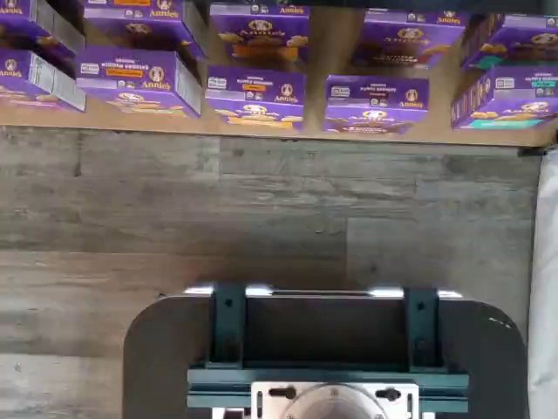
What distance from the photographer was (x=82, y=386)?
1014 mm

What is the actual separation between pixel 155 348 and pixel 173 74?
1.209 feet

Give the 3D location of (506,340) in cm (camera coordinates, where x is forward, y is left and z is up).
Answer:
(66.3, -27.5, -15.1)

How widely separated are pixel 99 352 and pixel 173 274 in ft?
0.668

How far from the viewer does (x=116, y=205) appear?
1.010 m

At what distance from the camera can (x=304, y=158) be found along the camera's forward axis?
0.999 meters

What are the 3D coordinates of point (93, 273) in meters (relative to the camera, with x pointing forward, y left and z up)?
(1.012, 0.369, -0.104)

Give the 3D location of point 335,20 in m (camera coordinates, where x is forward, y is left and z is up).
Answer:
(0.919, -0.085, 0.345)

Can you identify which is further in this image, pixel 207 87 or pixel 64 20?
pixel 64 20

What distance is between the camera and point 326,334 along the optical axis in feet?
2.209

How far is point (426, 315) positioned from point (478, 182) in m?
0.439

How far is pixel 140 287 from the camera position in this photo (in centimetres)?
101.0

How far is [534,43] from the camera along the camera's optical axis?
77.8 cm

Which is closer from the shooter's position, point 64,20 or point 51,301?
point 64,20

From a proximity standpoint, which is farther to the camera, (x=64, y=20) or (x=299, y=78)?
(x=64, y=20)

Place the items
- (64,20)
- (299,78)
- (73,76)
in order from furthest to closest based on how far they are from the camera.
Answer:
(73,76)
(64,20)
(299,78)

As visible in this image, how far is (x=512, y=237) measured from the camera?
38.95 inches

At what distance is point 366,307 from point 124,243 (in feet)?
1.764

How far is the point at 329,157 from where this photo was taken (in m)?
0.998

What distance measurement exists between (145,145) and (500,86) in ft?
2.074

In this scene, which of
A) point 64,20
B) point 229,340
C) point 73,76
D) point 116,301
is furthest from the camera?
point 116,301

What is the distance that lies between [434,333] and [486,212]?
0.429 metres

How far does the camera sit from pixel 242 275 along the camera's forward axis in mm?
1004
